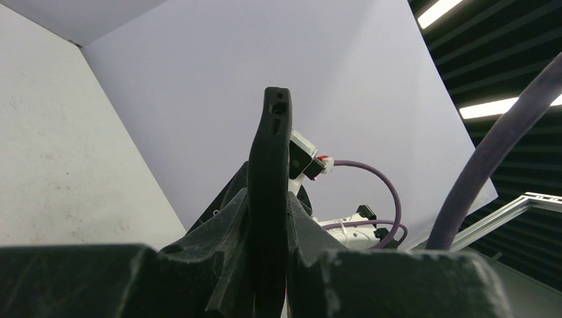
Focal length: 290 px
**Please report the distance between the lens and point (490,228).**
834 mm.

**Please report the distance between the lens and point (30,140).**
423 mm.

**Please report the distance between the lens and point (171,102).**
828 mm.

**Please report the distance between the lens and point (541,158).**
2314 mm.

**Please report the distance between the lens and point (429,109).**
902 mm.

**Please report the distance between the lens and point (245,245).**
78 mm.

